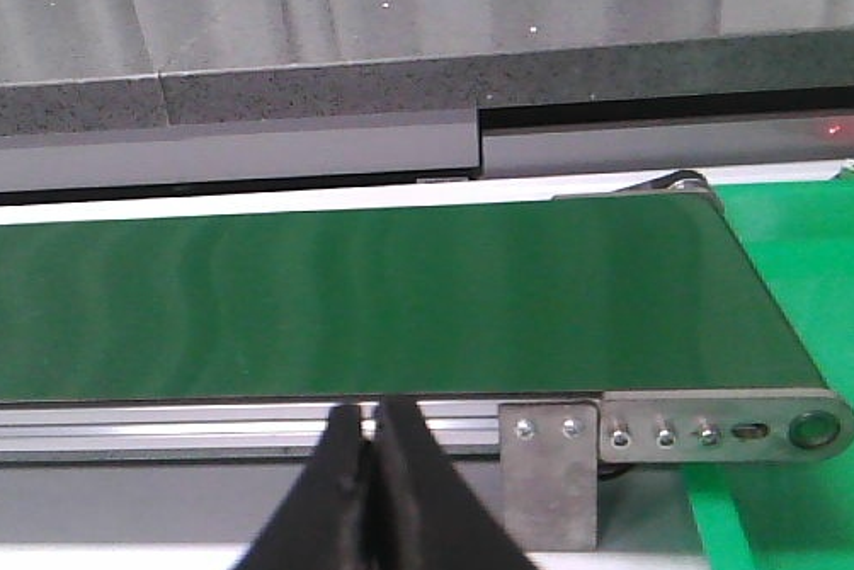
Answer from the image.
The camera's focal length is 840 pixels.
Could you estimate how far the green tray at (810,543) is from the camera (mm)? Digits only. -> 306
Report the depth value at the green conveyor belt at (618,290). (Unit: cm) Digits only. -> 34.2
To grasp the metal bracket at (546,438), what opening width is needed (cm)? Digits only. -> 3.3
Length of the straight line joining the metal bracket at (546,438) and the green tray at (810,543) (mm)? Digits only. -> 107
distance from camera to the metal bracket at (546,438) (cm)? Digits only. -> 29.3
